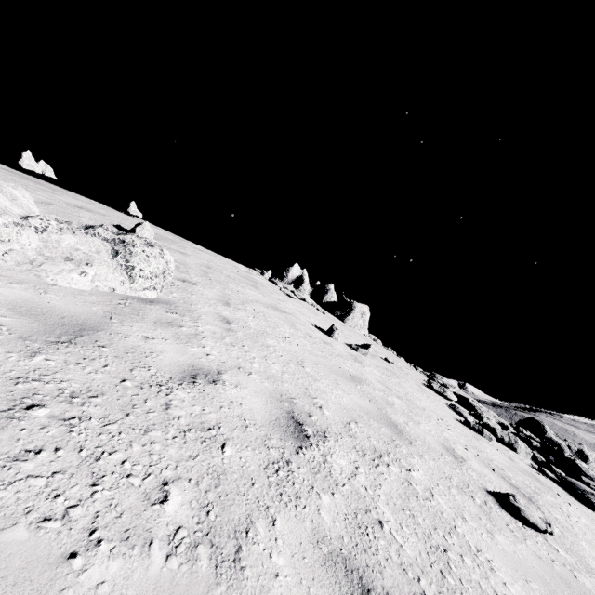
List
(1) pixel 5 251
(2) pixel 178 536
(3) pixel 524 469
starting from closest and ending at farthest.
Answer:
(2) pixel 178 536 < (1) pixel 5 251 < (3) pixel 524 469

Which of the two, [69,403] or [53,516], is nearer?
[53,516]

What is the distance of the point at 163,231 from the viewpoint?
543 inches

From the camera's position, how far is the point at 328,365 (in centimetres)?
595

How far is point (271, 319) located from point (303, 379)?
130 inches

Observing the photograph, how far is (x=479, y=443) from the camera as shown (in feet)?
21.0

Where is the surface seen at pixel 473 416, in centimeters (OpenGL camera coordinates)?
(576, -388, -973)

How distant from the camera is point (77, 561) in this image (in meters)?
1.07

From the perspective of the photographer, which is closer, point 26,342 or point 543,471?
point 26,342

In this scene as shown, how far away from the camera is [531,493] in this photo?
15.7 feet

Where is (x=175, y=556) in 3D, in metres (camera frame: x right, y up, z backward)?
(-0.51, -1.08, -1.24)

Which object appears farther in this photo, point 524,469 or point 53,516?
point 524,469

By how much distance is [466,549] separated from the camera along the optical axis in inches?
89.6

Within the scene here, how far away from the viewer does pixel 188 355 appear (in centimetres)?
327

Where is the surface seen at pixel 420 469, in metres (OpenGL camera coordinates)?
(1.38, -1.93, -3.34)

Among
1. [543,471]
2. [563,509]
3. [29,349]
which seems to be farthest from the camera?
[543,471]

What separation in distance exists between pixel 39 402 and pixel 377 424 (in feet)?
12.2

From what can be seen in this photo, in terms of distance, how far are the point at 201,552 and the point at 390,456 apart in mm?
2473

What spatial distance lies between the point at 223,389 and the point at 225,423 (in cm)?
58

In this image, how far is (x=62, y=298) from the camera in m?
3.13

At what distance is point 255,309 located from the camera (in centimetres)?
773

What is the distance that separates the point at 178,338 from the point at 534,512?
4713 mm

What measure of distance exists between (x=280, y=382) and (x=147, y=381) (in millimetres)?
1775
